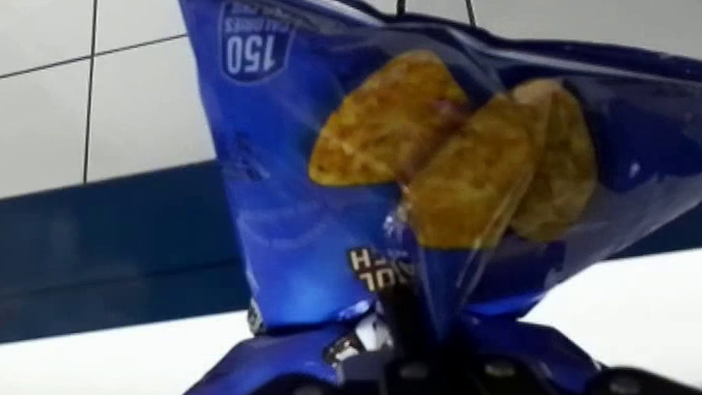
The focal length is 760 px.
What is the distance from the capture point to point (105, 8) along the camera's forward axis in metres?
0.860

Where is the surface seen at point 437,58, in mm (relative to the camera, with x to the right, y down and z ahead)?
(15, -25, 140)

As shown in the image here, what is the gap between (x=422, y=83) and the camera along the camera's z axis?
0.457ft

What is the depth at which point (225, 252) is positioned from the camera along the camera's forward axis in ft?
1.016

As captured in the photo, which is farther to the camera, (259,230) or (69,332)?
(69,332)

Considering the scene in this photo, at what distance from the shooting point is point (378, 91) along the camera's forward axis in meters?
0.140

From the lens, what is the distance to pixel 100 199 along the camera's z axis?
1.093ft

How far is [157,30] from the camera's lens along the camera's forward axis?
0.830 metres

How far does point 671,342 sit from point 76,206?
291 mm

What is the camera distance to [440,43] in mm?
140

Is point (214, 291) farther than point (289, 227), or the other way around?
point (214, 291)

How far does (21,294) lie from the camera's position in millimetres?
318

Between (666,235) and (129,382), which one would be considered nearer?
(666,235)

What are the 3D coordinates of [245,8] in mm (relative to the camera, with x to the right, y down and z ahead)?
(-20, -34, 140)

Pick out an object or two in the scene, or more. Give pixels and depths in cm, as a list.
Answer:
- snack (271, 160): 14.7 cm

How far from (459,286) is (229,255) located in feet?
0.596

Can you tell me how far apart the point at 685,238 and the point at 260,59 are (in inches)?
7.57
